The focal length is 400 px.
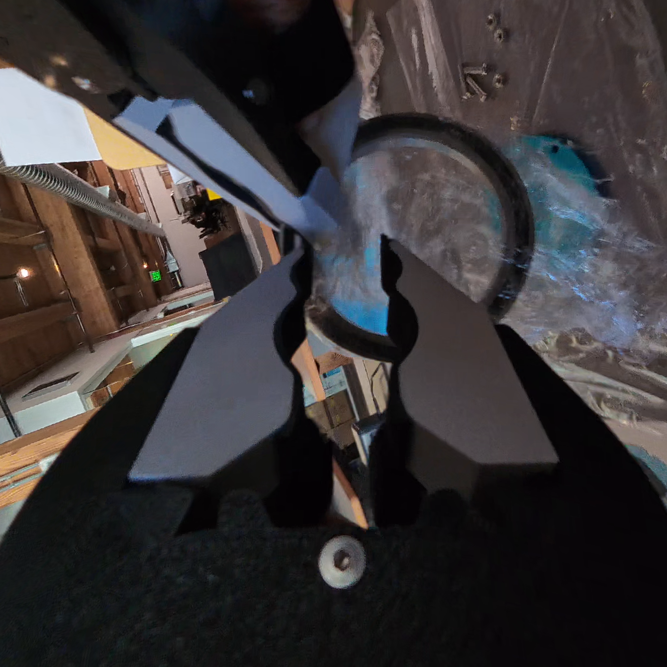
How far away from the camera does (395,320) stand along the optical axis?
0.106 metres

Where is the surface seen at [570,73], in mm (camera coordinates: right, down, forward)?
(116, -128, 174)

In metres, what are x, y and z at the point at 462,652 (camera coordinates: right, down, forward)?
(0.014, 0.033, 0.047)

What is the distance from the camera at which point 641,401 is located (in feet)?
0.707

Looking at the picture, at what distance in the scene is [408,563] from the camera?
53 mm

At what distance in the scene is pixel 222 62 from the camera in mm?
78

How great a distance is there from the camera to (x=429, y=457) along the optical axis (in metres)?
0.072

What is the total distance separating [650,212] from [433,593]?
0.646ft

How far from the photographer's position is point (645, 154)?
159mm

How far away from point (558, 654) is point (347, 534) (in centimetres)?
2.6

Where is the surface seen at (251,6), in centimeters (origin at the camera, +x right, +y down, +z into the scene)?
(-2.0, -8.2, 9.0)

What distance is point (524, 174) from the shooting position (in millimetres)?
211

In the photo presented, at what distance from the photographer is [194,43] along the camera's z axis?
2.91 inches

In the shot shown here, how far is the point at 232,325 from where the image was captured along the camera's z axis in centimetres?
9.6
